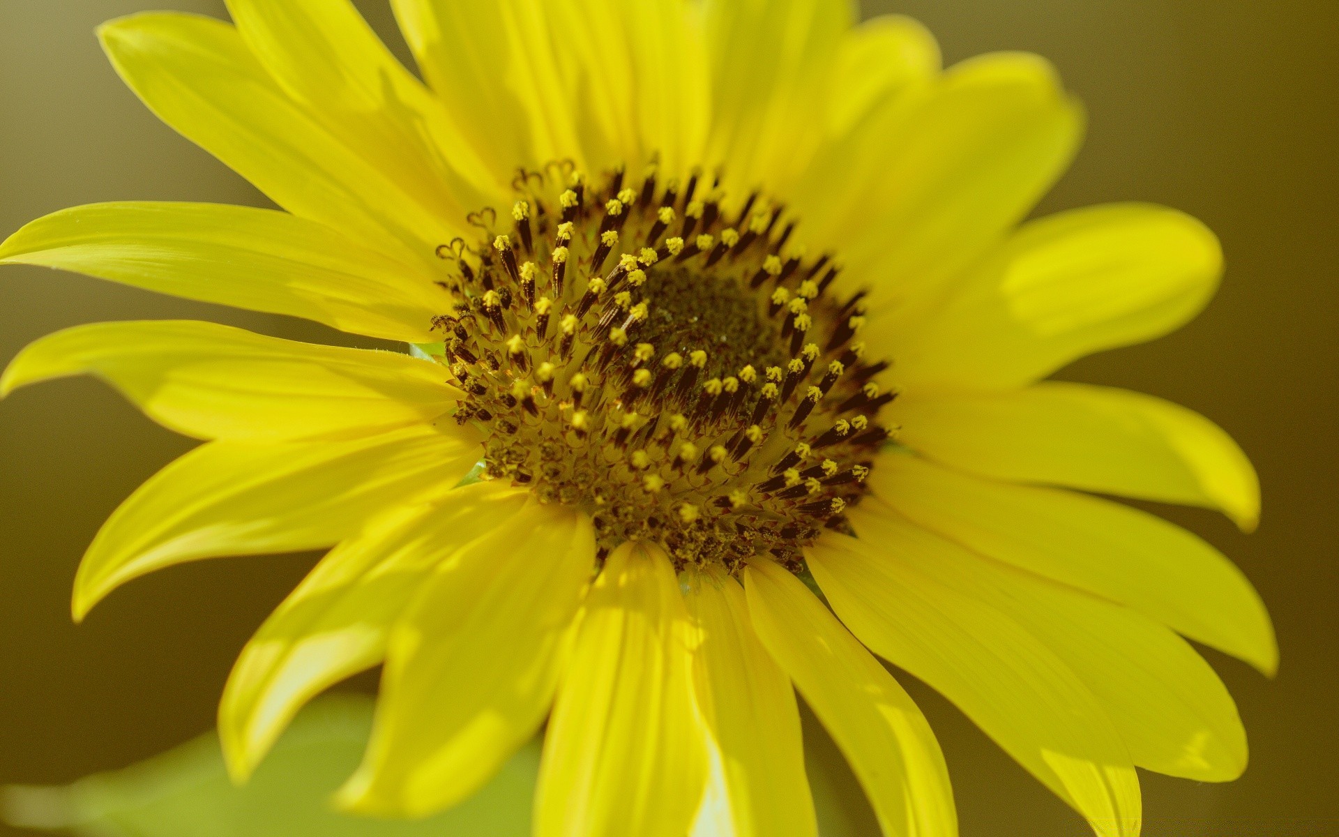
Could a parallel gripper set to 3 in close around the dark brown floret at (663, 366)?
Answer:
Yep
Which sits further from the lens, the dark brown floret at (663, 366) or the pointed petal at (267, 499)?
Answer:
The dark brown floret
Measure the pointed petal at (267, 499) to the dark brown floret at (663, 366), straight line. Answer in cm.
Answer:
Roughly 3.5 cm
